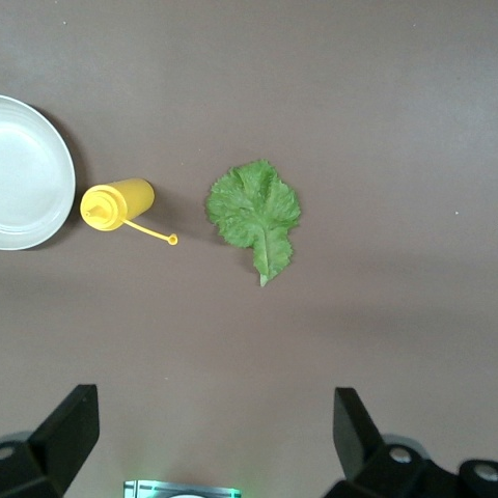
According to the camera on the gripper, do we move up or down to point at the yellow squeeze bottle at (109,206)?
up
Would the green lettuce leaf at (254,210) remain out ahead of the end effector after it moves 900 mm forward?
no
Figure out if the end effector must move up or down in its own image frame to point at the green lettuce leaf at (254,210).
up
